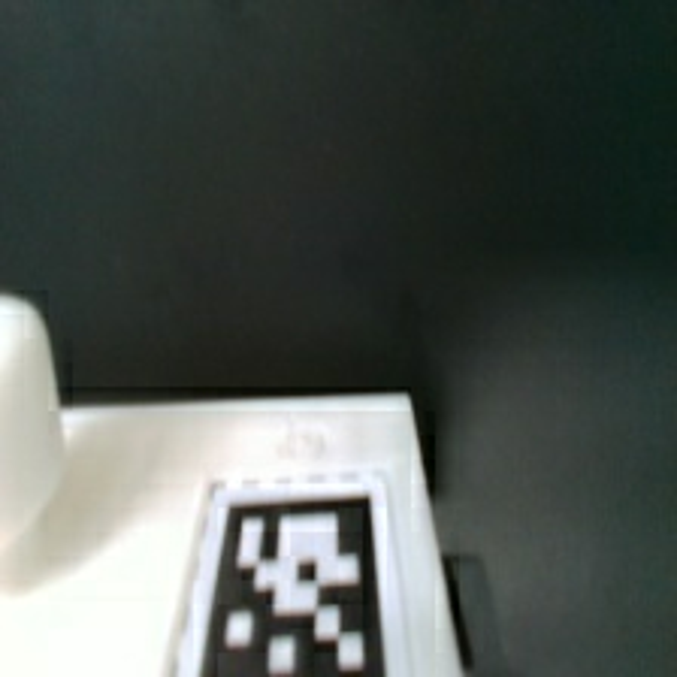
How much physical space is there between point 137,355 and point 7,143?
29mm

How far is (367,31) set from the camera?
0.078 metres

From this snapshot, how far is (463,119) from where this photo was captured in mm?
80

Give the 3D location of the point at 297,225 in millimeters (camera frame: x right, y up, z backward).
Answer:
(-8, 11, -85)

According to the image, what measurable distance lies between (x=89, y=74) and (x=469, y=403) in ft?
0.245

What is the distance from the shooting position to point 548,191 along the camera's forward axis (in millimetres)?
82

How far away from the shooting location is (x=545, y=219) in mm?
83

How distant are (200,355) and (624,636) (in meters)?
0.093

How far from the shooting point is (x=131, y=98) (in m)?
0.081

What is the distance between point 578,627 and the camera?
10.1 centimetres

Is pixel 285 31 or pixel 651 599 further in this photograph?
pixel 651 599

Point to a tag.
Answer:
(294, 575)

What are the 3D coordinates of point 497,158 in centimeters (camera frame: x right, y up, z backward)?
(2.6, 1.7, -8.1)

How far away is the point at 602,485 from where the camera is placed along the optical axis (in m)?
0.094

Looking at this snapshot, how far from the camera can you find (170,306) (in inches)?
3.48
